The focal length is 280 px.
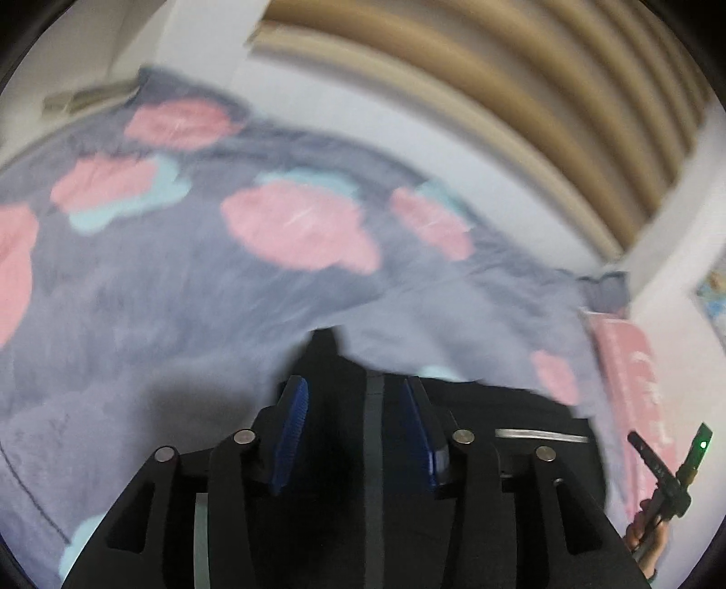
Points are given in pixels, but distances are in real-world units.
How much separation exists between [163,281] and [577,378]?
2.569ft

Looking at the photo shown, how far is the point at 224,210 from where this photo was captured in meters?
0.321

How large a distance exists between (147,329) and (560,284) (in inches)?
39.33

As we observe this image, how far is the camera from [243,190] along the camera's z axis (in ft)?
1.207

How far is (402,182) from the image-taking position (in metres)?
0.605

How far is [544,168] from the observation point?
560 millimetres

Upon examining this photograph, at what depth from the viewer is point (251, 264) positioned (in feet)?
0.944

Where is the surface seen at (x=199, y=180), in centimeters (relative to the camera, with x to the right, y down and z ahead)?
(-24.3, -19.9, 35.0)

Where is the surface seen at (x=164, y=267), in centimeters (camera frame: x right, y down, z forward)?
(-19.2, -4.1, 23.2)

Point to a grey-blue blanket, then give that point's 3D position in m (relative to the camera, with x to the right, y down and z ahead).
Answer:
[181, 317], at (-0.155, 0.008, 0.213)

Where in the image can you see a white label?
[539,436]

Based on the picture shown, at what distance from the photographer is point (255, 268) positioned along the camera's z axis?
0.942 feet

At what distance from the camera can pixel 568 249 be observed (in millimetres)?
757

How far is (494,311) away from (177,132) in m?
0.747

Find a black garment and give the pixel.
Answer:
(512, 407)

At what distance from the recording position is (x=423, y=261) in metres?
0.470

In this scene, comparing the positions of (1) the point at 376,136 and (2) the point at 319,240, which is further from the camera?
(1) the point at 376,136

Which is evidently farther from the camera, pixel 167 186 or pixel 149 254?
pixel 167 186

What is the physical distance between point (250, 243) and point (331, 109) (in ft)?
1.560

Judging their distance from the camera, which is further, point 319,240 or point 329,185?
point 329,185
